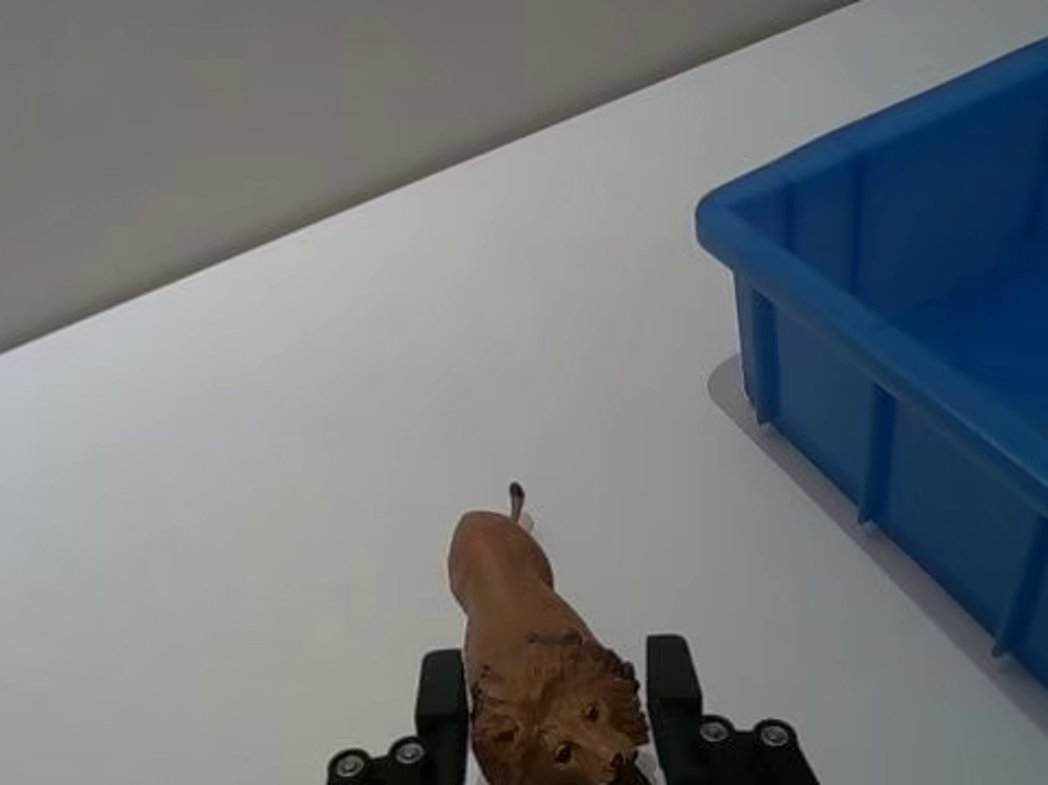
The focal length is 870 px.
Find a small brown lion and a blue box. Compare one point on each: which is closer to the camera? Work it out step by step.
Small brown lion: pixel (556, 711), depth ≈ 15.4 cm
Blue box: pixel (930, 259), depth ≈ 27.0 cm
Comparison: 15.4 < 27.0
Closer to the camera: small brown lion
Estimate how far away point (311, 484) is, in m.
0.284
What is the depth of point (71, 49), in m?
0.348
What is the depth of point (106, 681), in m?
0.242
